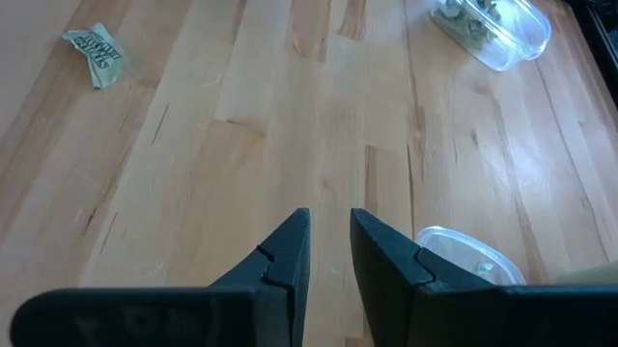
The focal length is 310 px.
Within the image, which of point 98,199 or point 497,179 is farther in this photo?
point 497,179

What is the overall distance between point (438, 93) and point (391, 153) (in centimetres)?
11.0

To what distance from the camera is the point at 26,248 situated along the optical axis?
0.17 metres

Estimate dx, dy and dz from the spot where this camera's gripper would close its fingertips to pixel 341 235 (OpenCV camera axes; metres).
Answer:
(0.015, 0.030, 0.129)

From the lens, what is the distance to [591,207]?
0.34 metres

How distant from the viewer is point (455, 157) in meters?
0.31

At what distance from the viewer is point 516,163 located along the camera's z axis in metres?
0.33

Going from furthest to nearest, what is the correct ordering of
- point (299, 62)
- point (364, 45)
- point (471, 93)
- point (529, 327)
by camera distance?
point (471, 93) → point (364, 45) → point (299, 62) → point (529, 327)

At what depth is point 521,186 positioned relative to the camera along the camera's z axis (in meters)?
0.32

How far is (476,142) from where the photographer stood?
1.076ft

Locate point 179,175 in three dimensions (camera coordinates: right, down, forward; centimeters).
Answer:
(-8.9, 0.3, 21.9)

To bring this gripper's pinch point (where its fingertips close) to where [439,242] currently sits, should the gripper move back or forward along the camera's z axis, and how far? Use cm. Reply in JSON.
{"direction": "forward", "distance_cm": 9.3}

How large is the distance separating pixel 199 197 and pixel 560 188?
0.37 m

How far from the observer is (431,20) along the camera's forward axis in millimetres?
398

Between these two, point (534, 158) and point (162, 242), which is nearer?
point (162, 242)

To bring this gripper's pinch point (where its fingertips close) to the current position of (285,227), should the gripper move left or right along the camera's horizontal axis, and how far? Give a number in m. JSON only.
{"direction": "left", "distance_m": 0.017}

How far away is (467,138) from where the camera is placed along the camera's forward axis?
32.7 cm

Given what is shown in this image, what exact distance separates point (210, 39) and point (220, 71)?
0.04m

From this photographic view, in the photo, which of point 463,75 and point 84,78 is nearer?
point 84,78

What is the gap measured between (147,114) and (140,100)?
0.01 metres

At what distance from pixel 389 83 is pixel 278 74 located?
11.8 cm

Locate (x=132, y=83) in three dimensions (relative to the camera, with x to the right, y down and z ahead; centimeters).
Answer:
(-13.2, -6.7, 23.6)

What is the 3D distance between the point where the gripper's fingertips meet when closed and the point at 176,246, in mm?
133

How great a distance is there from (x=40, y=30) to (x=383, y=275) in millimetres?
295

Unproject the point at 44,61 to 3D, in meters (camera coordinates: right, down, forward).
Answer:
(-0.187, -0.079, 0.222)

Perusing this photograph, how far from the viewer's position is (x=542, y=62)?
1.449 feet

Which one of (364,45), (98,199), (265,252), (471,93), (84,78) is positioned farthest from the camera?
(471,93)
